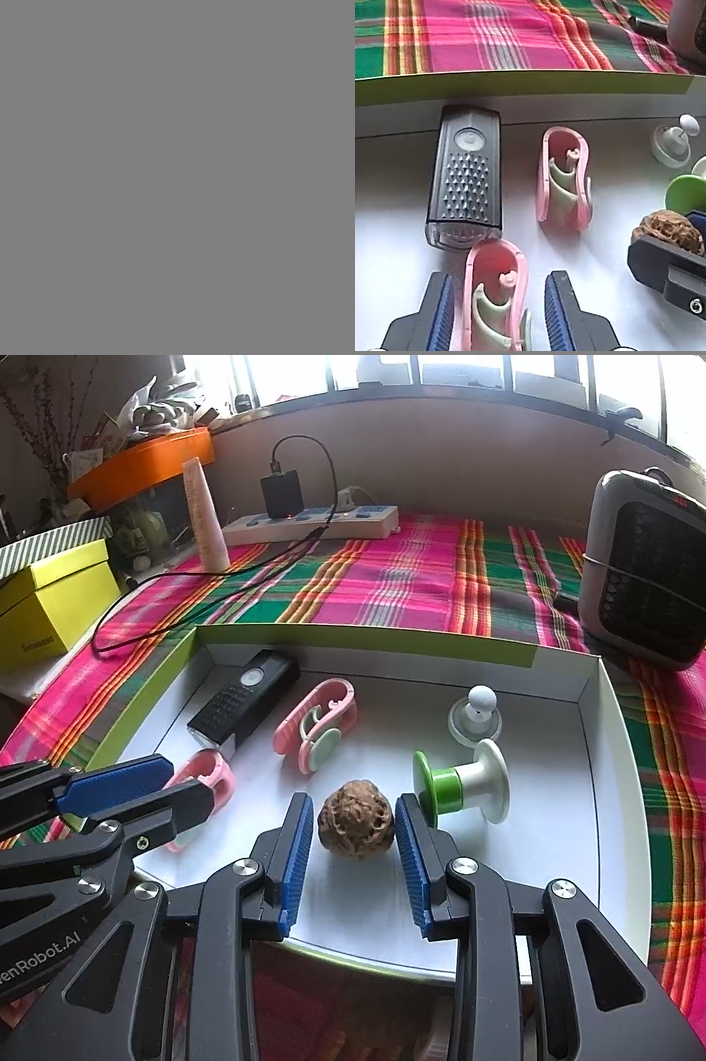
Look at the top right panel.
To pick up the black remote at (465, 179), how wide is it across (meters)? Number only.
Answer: 0.026
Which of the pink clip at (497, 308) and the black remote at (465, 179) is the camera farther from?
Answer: black remote
